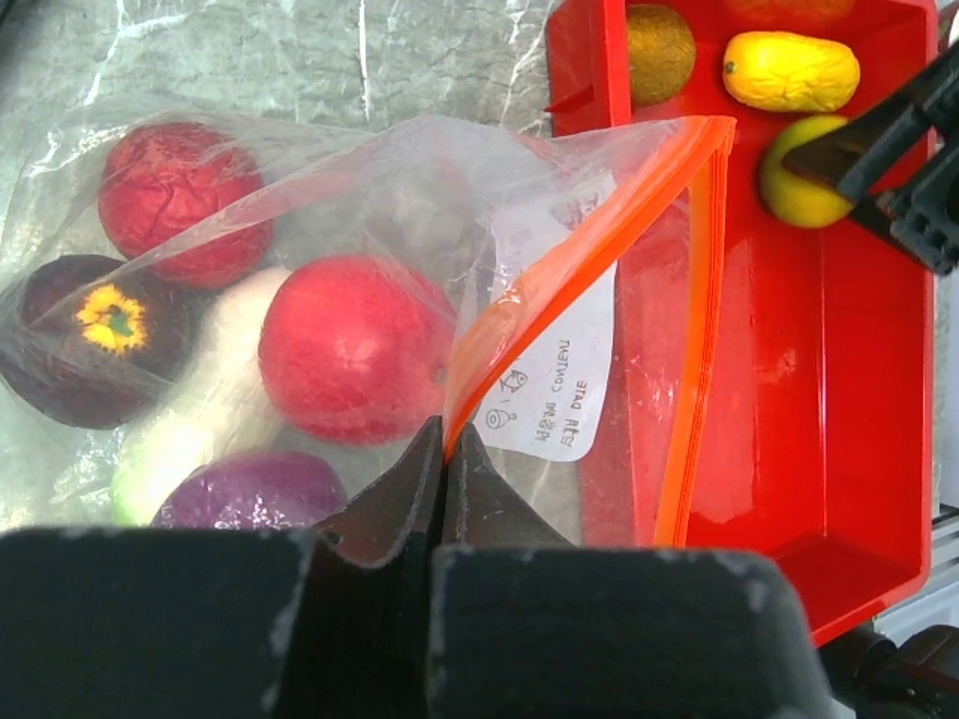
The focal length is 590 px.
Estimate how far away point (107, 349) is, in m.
0.23
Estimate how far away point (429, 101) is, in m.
0.32
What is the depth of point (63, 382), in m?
0.23
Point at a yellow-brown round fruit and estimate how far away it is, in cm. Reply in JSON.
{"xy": [657, 30], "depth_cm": 33.1}
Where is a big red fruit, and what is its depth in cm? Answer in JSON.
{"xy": [357, 328], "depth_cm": 24.3}
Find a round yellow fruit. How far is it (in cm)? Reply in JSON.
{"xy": [797, 201], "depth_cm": 39.5}
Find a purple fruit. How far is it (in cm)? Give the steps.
Location: (267, 490)
Opposite edges: (171, 494), (342, 486)
Size in pixels = sqrt((342 - 171)^2 + (494 - 486)^2) = 171 px
Real size ≈ 6.4 cm
Depth = focal length * real size / size in pixels = 590 * 6.4 / 171 = 22.1 cm
